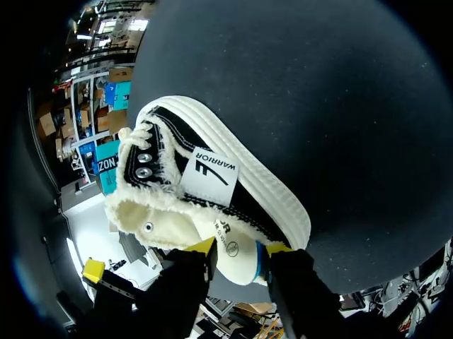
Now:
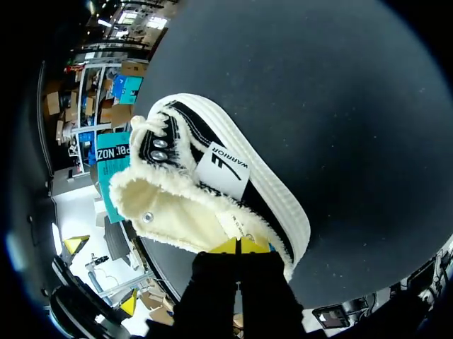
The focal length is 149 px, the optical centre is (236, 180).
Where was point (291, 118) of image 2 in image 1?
[277, 108]
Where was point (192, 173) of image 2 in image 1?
[177, 187]
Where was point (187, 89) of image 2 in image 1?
[170, 90]
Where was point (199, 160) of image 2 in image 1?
[184, 171]
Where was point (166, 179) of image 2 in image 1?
[152, 199]
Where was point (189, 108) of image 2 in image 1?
[171, 112]
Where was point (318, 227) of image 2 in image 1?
[318, 222]
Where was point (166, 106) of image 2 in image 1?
[149, 113]
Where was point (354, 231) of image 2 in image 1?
[356, 225]
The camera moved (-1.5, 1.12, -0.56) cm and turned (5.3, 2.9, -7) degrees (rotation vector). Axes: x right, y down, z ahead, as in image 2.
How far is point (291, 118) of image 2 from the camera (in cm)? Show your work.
In image 1: (277, 108)
Lens distortion: too large to triangulate
Depth by eye: about 11.0 cm
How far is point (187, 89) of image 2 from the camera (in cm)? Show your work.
In image 1: (170, 90)
Lens distortion: too large to triangulate
Depth by eye: about 18.7 cm
